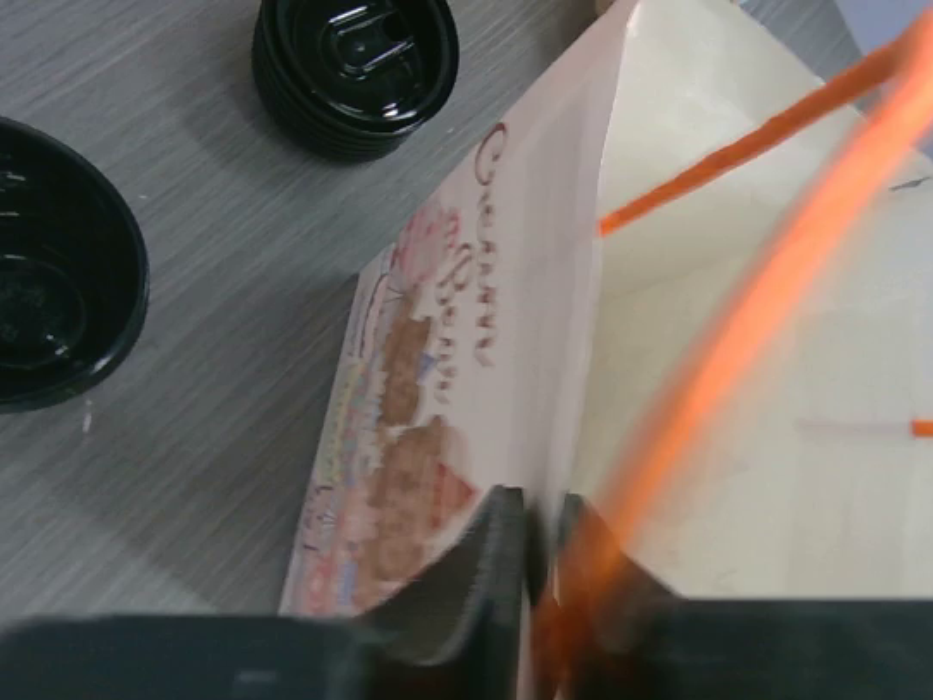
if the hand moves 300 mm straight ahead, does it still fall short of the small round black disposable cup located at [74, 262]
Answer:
No.
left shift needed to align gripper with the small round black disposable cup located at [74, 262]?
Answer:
Yes.
